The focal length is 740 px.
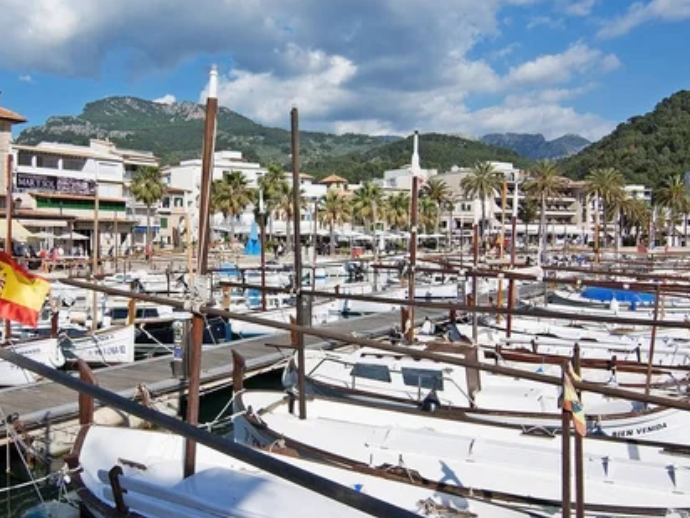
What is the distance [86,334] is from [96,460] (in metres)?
15.4

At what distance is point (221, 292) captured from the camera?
134 ft

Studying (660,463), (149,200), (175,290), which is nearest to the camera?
(660,463)

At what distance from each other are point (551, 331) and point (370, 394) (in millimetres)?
12492

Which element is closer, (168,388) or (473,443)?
(473,443)

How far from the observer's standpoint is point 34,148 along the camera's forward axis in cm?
7362

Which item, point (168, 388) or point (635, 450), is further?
point (168, 388)

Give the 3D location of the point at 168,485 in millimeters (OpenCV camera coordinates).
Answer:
(-2707, 3470, 11175)

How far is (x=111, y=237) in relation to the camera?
71944 mm

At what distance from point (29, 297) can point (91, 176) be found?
72519mm

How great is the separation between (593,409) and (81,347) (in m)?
17.0

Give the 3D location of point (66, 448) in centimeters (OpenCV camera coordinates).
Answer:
(-653, 444, 1691)

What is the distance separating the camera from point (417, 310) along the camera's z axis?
1577 inches

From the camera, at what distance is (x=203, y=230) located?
1150cm

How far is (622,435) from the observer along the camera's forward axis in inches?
695

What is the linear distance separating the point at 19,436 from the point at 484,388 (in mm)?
11497

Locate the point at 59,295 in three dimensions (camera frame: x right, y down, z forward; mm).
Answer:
(-14904, 1922, 37840)

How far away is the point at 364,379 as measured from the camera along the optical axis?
20424 mm

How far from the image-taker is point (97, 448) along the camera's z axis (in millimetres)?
12843

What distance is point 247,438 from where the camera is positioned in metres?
15.5

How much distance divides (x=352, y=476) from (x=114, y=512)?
380 cm

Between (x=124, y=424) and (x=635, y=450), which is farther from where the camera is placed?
(x=124, y=424)

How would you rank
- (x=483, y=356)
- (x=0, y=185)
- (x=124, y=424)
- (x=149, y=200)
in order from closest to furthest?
(x=124, y=424), (x=483, y=356), (x=0, y=185), (x=149, y=200)
